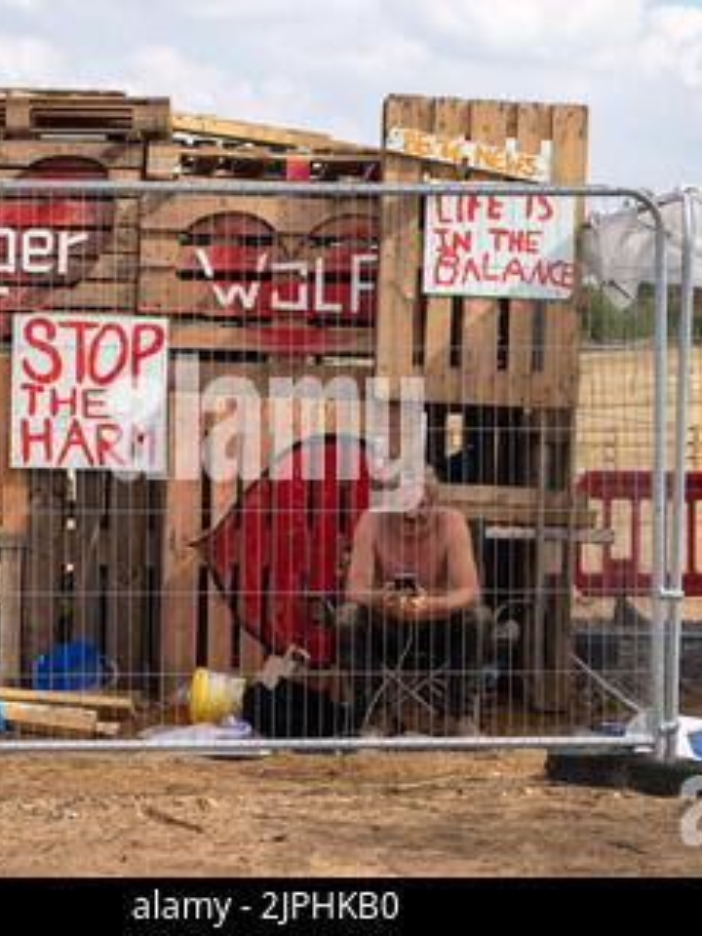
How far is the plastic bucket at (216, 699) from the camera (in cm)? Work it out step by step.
Edges: (187, 696), (243, 696)
Real size ≈ 27.1 cm
Size in the image = 243 - 187 = 56 px
Focal length ≈ 3650 px
Depth = focal length · real size / size in the image = 3650 · 27.1 / 56 = 1766.3 cm
